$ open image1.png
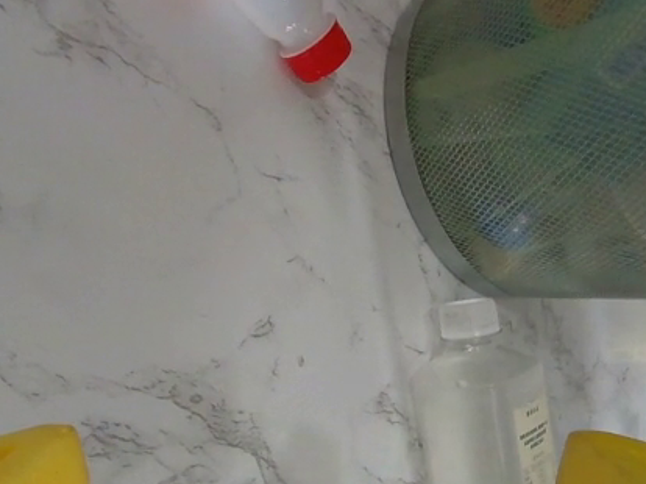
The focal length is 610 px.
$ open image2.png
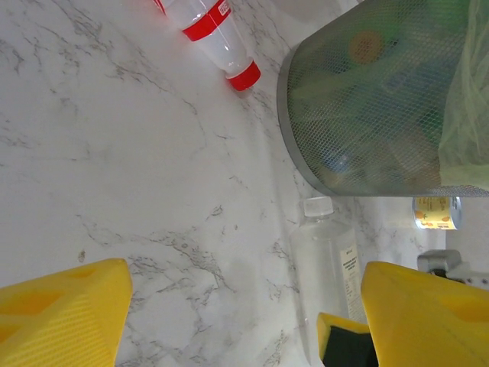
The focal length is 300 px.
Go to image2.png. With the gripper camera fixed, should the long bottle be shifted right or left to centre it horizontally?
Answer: left
